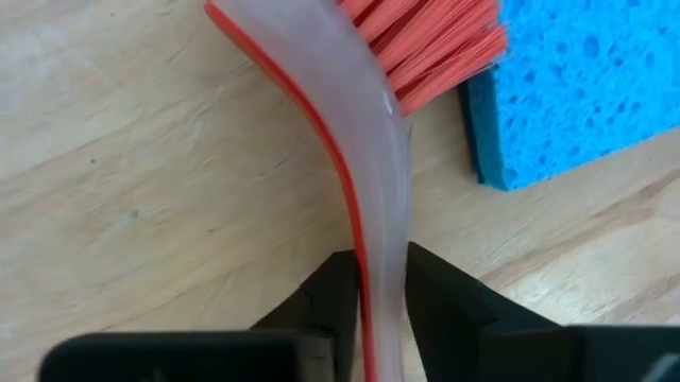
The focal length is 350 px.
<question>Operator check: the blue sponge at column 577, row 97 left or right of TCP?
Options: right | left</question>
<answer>right</answer>
